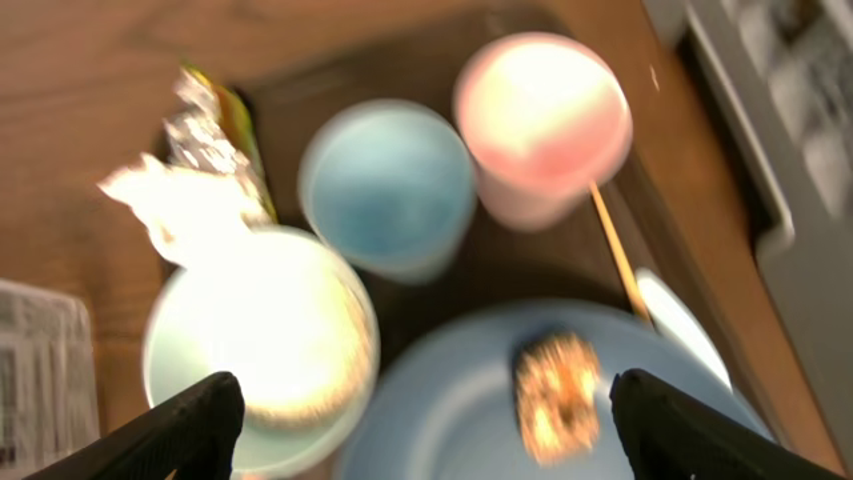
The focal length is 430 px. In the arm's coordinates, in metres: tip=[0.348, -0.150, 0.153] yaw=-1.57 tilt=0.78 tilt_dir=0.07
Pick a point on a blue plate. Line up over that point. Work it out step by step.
Blue plate: pixel (436, 432)
Spot straight below the gripper: (444, 388)
Gap right in the image ≈ -0.005 m
Gap up in the image ≈ -0.023 m
Image right, in the arm's axes = (cos(yaw), sin(yaw)) = (cos(-1.57), sin(-1.57)) = (0.001, -1.000)
Image up, in the arm's axes = (-sin(yaw), cos(yaw)) = (1.000, 0.001)
Move = gap right × image right + gap up × image up = -0.005 × (0.001, -1.000) + (-0.023) × (1.000, 0.001) = (-0.023, 0.005) m
New position = tip + move = (0.348, -0.150) + (-0.023, 0.005) = (0.325, -0.145) m
Distance to move = √((-0.023)² + 0.005²) = 0.024 m
Lined up already (within 0.02 m)? 0.024 ≥ 0.02, so no
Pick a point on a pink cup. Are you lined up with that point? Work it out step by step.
Pink cup: pixel (543, 114)
Spot straight below the gripper: (444, 388)
Gap right in the image ≈ 0.054 m
Gap up in the image ≈ 0.139 m
Image right, in the arm's axes = (cos(yaw), sin(yaw)) = (cos(-1.57), sin(-1.57)) = (0.001, -1.000)
Image up, in the arm's axes = (-sin(yaw), cos(yaw)) = (1.000, 0.001)
Move = gap right × image right + gap up × image up = 0.054 × (0.001, -1.000) + 0.139 × (1.000, 0.001) = (0.139, -0.054) m
New position = tip + move = (0.348, -0.150) + (0.139, -0.054) = (0.487, -0.204) m
Distance to move = √(0.139² + (-0.054)²) = 0.149 m
Lined up (within 0.02 m)? 0.149 ≥ 0.02, so no
